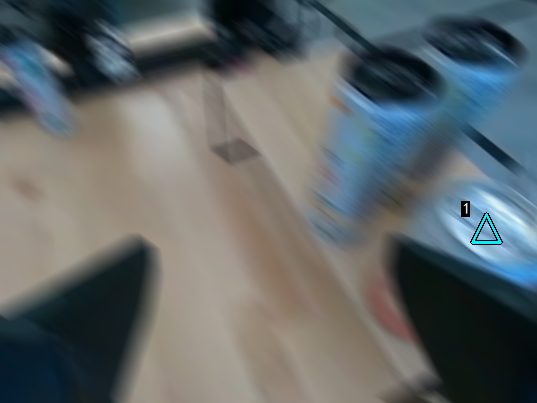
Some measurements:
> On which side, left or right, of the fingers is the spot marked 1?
right
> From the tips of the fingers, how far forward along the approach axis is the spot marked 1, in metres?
0.074
